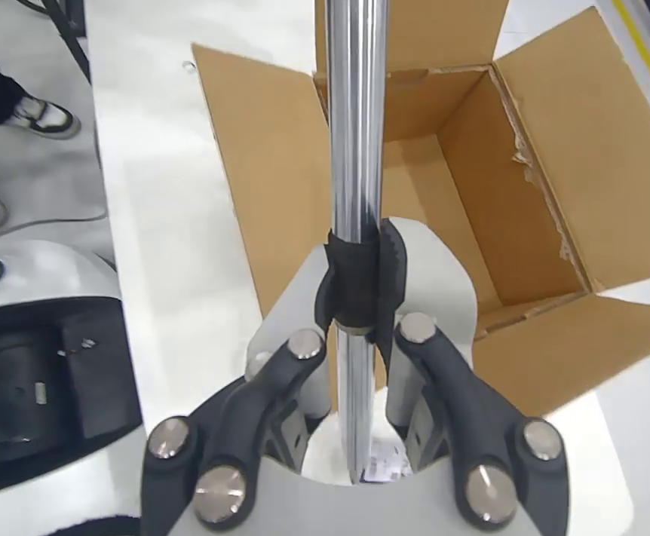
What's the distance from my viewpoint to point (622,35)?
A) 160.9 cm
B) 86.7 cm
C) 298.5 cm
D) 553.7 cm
A
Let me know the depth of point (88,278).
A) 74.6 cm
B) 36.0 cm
A
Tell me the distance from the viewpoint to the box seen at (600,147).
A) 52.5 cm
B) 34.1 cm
B
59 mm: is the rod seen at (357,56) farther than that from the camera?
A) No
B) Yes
B
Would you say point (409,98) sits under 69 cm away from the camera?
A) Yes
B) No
A
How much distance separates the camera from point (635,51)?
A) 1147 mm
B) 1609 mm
B
